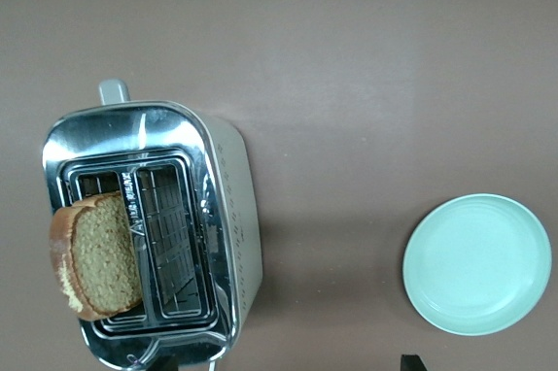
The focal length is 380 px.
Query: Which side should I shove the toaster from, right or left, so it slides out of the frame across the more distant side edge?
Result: left
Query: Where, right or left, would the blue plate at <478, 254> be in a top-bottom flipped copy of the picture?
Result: right
